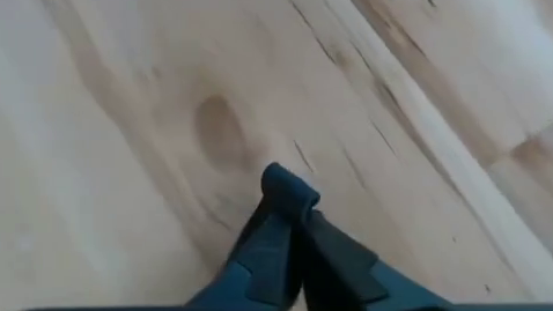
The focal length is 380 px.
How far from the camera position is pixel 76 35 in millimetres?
146

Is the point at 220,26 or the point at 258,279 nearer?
the point at 258,279

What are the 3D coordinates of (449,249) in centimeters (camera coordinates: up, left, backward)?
(-3.0, -5.5, -12.0)

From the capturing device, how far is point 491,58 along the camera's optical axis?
128 millimetres

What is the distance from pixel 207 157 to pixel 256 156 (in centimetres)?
1.7

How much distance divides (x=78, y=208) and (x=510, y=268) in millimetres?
147

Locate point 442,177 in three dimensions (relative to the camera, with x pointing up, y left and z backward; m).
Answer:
(-0.007, -0.054, -0.123)

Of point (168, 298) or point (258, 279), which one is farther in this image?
point (168, 298)

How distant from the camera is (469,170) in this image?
123mm

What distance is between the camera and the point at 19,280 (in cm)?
13.2

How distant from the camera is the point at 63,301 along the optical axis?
5.09 inches

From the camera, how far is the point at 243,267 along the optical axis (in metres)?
0.07

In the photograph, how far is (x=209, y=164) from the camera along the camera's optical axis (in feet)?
0.43

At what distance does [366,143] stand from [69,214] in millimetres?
109

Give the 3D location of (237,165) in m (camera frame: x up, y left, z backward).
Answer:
(-0.004, 0.014, -0.131)

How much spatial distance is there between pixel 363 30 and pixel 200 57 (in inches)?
2.34

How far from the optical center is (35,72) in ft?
0.48

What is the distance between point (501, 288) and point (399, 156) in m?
0.05

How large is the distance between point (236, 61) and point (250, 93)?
13 mm

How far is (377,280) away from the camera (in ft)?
0.22
